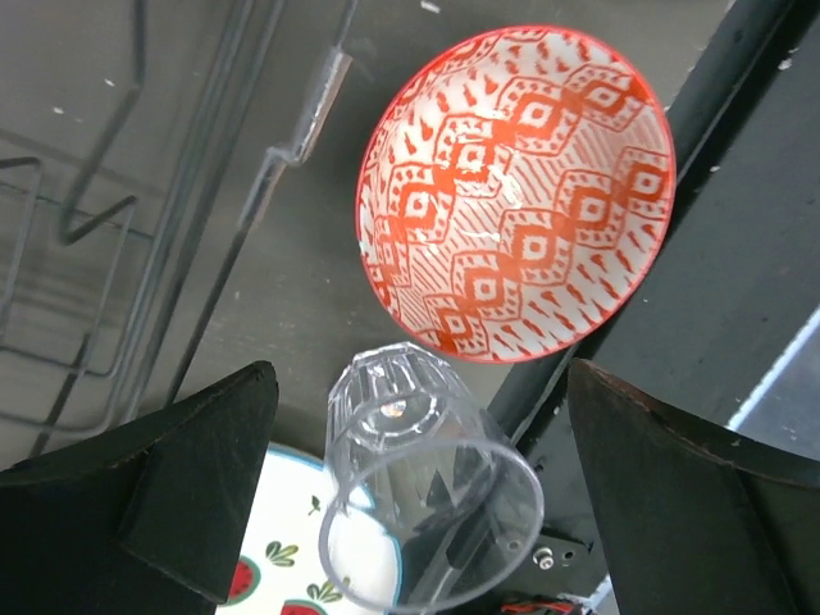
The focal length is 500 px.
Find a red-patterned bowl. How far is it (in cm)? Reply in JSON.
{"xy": [516, 180], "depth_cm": 21.6}
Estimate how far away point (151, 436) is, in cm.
8.9
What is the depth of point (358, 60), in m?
0.194
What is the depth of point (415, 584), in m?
0.327
